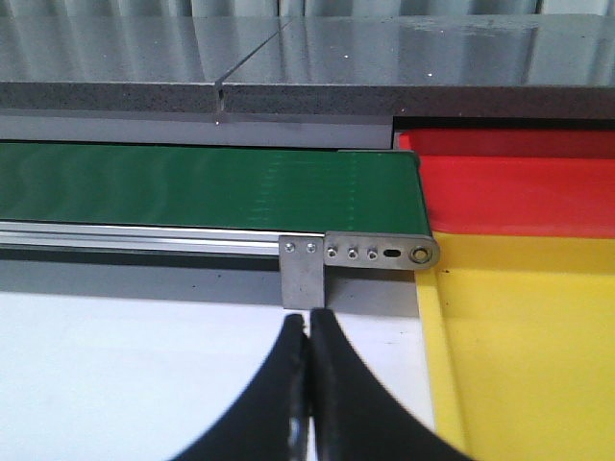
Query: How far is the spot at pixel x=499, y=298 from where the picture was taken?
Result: 14.7 in
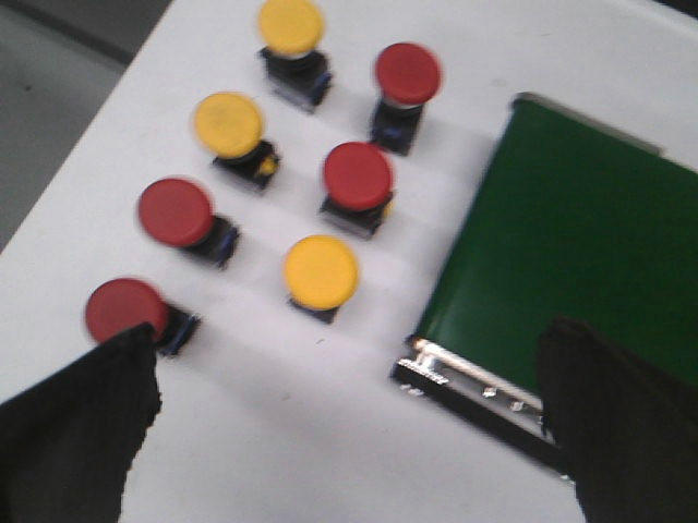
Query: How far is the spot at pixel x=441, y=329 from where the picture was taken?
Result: 10.3 in
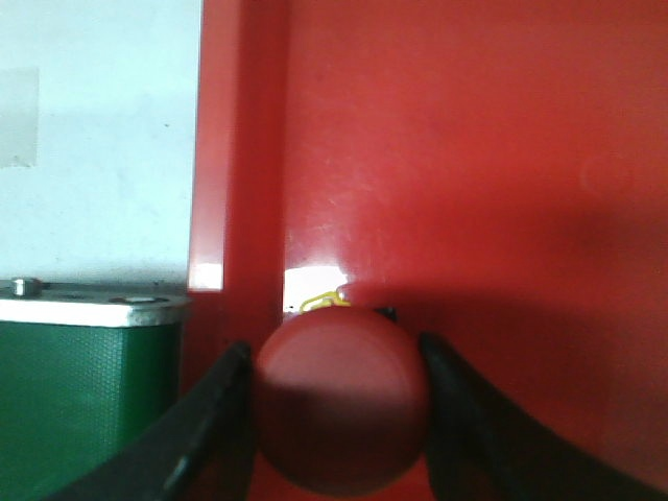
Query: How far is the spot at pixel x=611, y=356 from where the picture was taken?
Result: 6.9 in
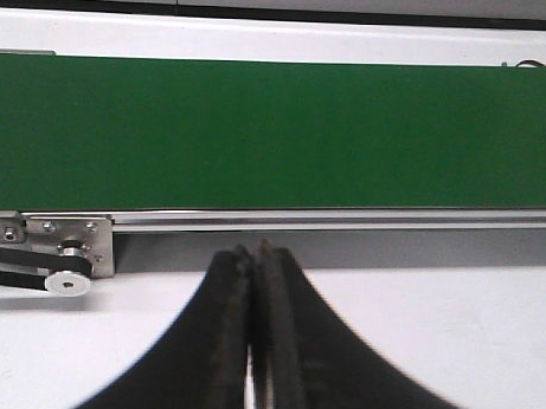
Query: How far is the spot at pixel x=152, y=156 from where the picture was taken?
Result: 14.9 in
